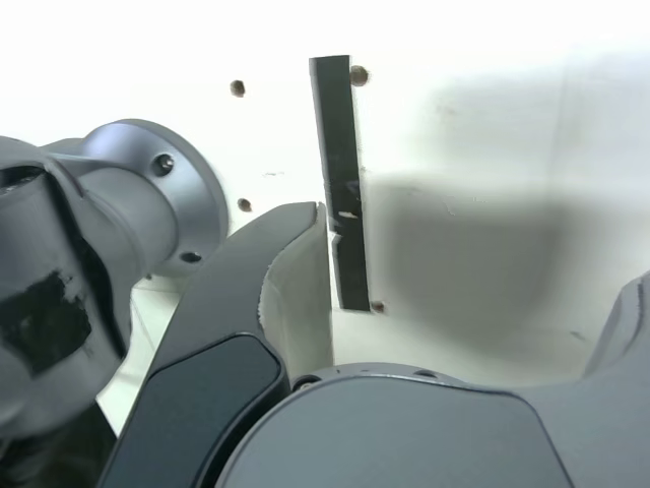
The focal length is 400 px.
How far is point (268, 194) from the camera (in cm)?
23.3
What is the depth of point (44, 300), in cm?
15.6
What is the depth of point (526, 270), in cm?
21.1
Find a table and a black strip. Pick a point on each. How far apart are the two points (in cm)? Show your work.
Table: at (489, 60), depth: about 16.8 cm
Black strip: at (338, 184), depth: about 21.7 cm
Gap across the image: about 7.8 cm
Depth gap = 21.7 - 16.8 = 4.9 cm
Straight-line distance = sqrt(gap across the image^2 + depth gap^2) = sqrt(7.8^2 + 4.9^2) = 9.2 cm
